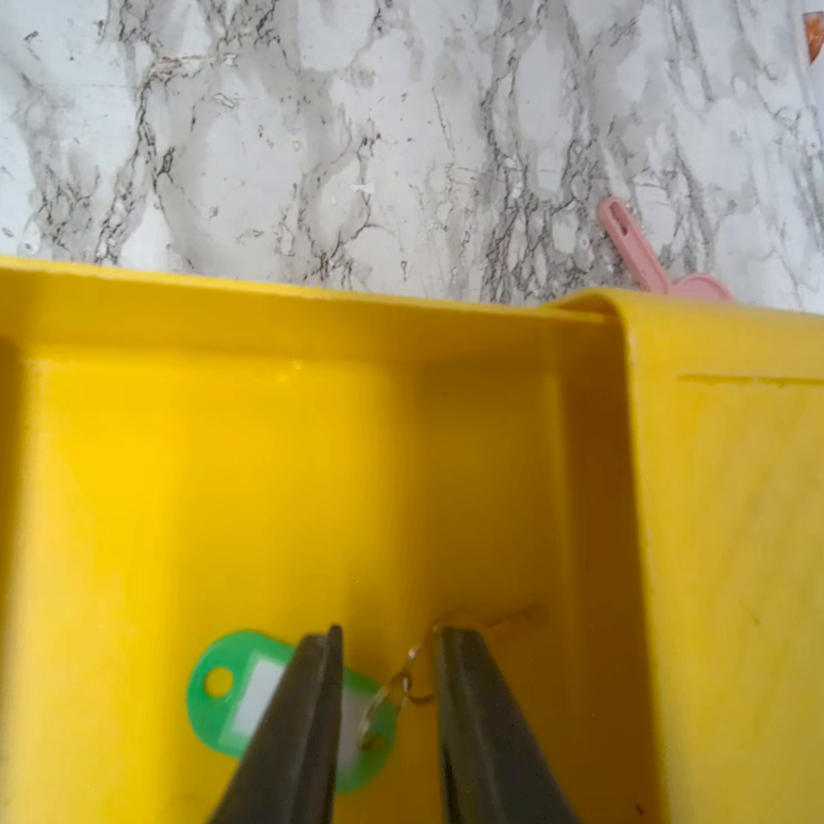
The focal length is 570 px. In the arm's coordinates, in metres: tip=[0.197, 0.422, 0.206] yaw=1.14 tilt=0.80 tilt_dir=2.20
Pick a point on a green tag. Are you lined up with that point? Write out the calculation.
Green tag: pixel (243, 662)
Spot straight below the gripper: (190, 544)
Gap right in the picture ≈ -0.010 m, ignoring height (the point only appears right of the landing spot because of the viewpoint)
Gap up in the picture ≈ -0.010 m
Picture right, in the arm's axes = (cos(yaw), sin(yaw)) = (cos(1.14), sin(1.14)) = (0.418, 0.909)
Picture up, in the arm's axes = (-sin(yaw), cos(yaw)) = (-0.909, 0.418)
Move = gap right * picture right + gap up * picture up = -0.010 * (0.418, 0.909) + (-0.010) * (-0.909, 0.418) = (0.005, -0.013) m
Goal = tip + move = (0.197, 0.422) + (0.005, -0.013) = (0.202, 0.409) m
Length of the move = sqrt(0.005^2 + (-0.013)^2) = 0.014 m
Lined up (within 0.02 m)? 0.014 < 0.02, so yes
